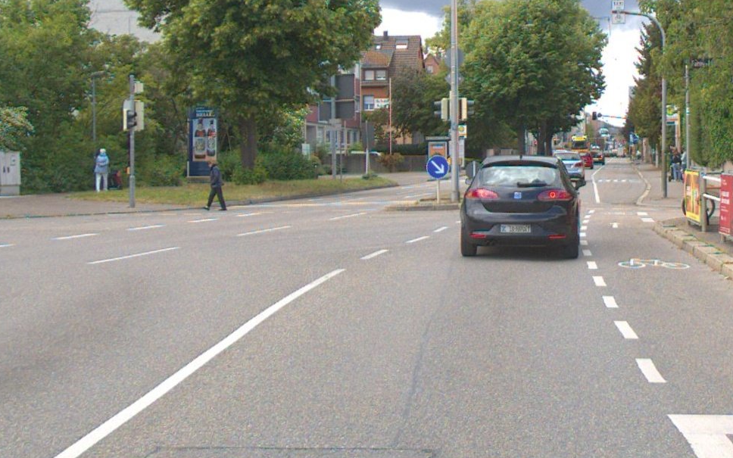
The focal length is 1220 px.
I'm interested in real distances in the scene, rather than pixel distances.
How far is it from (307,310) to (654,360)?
12.9 ft

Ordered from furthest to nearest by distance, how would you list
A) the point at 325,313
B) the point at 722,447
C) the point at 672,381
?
the point at 325,313
the point at 672,381
the point at 722,447

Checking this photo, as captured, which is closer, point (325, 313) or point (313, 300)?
point (325, 313)

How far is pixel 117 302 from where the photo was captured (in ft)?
41.7

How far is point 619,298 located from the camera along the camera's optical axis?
41.9 ft

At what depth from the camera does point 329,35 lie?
45493 mm

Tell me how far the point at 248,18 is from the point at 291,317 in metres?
35.0

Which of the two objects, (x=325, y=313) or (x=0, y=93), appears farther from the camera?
(x=0, y=93)

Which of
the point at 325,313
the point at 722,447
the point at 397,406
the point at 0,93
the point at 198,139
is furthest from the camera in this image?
the point at 198,139

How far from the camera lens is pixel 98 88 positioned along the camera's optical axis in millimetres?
51355

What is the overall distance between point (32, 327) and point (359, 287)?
3.99 meters

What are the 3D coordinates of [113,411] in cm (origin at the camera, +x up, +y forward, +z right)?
(-101, 744, -146)

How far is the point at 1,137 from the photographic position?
42.2 m

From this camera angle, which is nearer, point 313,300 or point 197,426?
point 197,426

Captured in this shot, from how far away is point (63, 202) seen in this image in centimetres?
3898

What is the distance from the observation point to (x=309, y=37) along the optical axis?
45447mm

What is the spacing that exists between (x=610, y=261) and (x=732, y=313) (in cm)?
520

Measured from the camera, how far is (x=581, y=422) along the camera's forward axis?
7.00 metres

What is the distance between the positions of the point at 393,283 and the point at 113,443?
7926 millimetres

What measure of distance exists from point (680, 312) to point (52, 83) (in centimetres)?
3949

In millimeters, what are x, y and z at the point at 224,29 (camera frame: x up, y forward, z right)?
(6804, 44219, -5049)

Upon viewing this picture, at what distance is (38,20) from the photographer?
53.1 m

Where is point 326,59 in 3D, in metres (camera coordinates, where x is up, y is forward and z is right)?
(7.05, 53.51, -1.72)
